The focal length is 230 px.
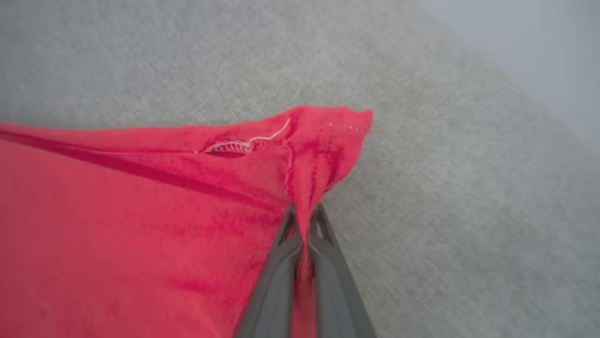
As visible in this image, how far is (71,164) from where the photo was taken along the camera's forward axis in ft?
0.404

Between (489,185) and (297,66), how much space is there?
0.398 feet

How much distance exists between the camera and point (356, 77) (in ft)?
0.434

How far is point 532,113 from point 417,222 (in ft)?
0.298

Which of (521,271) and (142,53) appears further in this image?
(142,53)

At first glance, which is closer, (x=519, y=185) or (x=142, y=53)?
(x=519, y=185)

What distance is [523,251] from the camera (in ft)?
0.348

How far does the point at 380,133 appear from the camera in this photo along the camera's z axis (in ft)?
0.406

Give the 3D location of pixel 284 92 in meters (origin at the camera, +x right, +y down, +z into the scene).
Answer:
(-0.009, -0.054, 0.132)

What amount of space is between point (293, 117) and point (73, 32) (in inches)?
7.25

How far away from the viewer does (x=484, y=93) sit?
0.126m

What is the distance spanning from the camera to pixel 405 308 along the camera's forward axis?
0.105 m

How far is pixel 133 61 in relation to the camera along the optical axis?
14.7 cm

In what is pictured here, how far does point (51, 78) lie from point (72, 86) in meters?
0.024

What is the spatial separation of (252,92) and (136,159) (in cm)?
7.5

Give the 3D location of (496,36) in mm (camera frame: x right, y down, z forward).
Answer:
(118, -90, 134)

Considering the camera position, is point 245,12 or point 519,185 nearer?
point 519,185

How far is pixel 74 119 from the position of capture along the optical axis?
0.146 meters

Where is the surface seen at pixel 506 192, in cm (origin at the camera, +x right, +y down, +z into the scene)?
(10.3, 0.3, 11.3)

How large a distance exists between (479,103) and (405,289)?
107 millimetres

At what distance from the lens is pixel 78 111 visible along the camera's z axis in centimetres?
14.7
